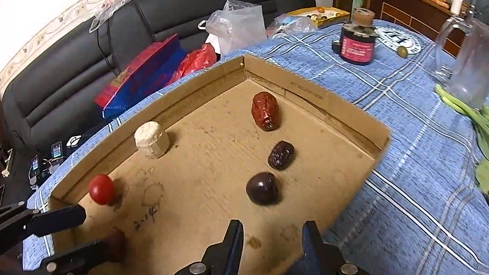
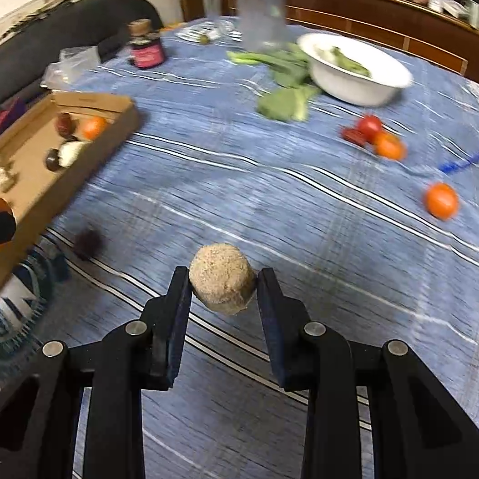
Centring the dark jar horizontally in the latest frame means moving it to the right.
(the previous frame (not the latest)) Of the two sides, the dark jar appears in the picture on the right.
